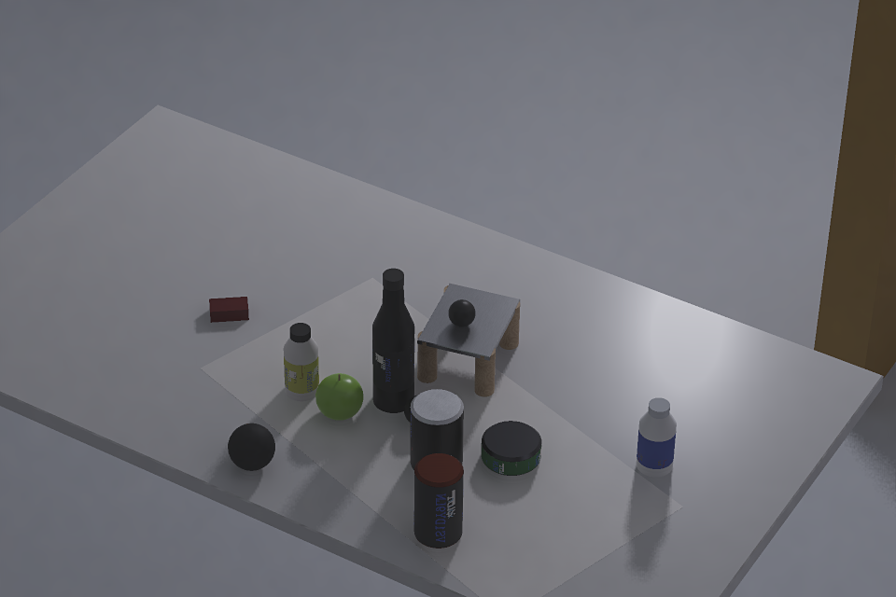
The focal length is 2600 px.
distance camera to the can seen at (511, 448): 12.0 feet
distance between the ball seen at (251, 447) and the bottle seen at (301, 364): 0.6 feet
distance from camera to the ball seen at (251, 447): 11.9 feet
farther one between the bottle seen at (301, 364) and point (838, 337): point (838, 337)
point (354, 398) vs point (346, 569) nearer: point (354, 398)
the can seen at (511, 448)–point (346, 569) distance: 3.3 feet
